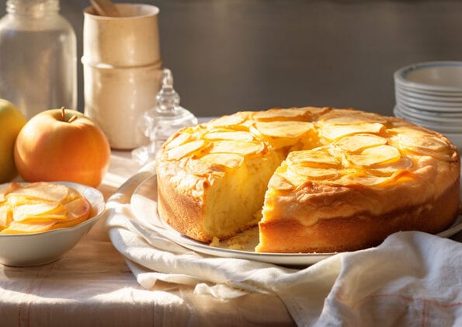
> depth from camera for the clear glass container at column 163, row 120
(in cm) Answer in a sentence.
The distance between the lens and the clear glass container at column 163, row 120 is 113 centimetres.
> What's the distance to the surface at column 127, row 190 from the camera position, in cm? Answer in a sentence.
The camera is separated from the surface at column 127, row 190 by 103 centimetres.
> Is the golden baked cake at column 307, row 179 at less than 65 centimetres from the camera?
no
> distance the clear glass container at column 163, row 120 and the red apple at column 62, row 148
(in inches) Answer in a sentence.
A string stretched from the clear glass container at column 163, row 120 to the red apple at column 62, row 148 would measure 6 inches.
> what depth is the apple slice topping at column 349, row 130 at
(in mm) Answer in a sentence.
The apple slice topping at column 349, row 130 is at a depth of 1013 millimetres.
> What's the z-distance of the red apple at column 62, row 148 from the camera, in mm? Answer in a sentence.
The red apple at column 62, row 148 has a depth from the camera of 1018 millimetres.
